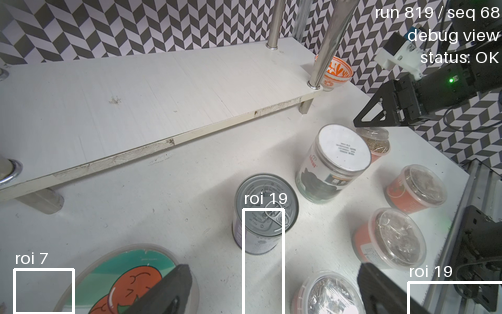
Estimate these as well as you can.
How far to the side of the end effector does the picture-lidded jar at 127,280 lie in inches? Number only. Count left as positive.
4.1
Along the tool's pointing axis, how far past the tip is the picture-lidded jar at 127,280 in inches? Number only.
0.8
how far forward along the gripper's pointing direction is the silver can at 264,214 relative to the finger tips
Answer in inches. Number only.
3.4
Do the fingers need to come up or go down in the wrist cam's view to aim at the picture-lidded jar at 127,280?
down
